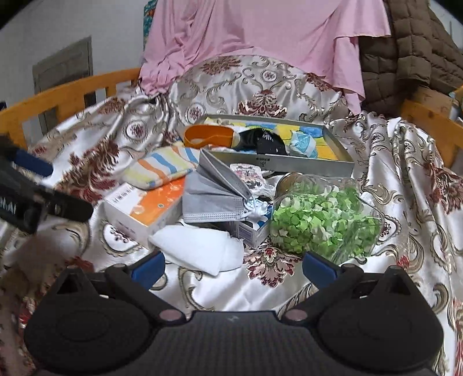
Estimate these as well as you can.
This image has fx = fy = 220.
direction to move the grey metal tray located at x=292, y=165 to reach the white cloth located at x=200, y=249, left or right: left
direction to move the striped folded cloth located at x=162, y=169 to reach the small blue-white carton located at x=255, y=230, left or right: right
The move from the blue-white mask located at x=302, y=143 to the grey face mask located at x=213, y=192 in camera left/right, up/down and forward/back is 16.0 centimetres to the left, 10.2 centimetres down and 12.9 centimetres back.
